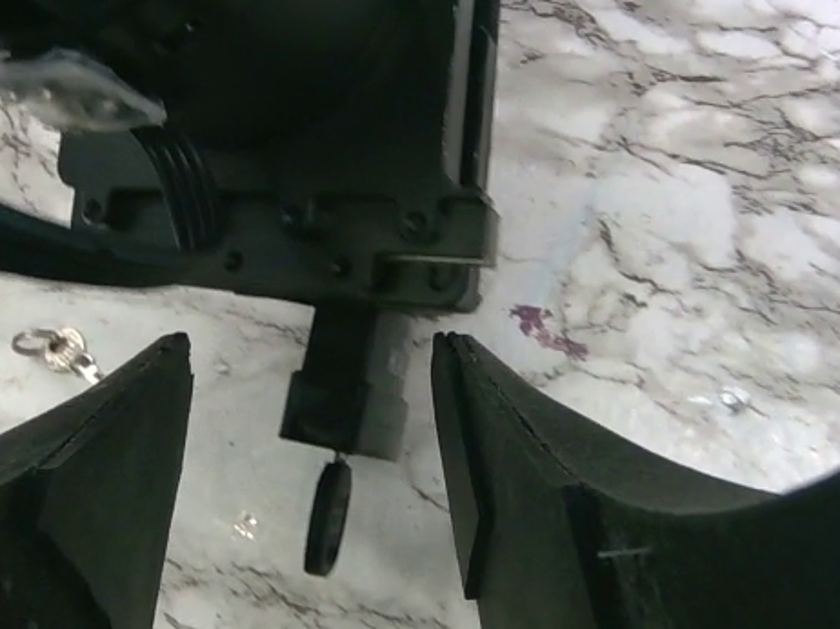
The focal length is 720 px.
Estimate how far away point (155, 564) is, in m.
0.121
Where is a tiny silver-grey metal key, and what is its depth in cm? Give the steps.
Location: (60, 348)
Opposite edges: (52, 370), (72, 327)
Size in pixels = sqrt((72 - 52)**2 + (370 - 327)**2) = 47 px
Actual size ~ 1.6 cm
Depth = focal length * actual size / size in pixels = 720 * 1.6 / 47 = 24.5 cm
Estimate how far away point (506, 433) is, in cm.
9.4
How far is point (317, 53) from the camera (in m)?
0.100
